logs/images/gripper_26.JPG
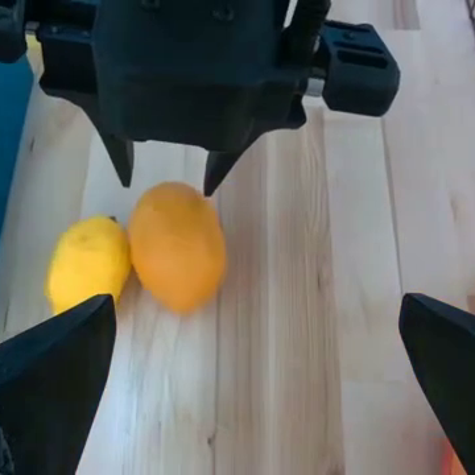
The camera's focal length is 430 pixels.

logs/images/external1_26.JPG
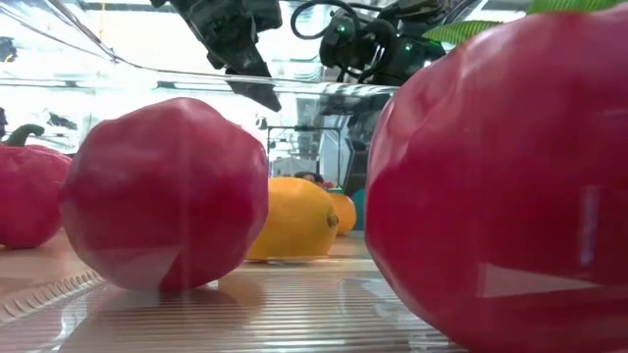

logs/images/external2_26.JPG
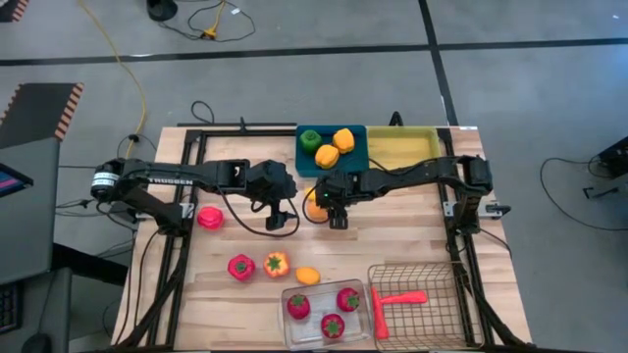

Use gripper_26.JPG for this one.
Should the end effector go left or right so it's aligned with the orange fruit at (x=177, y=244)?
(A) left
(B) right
(A) left
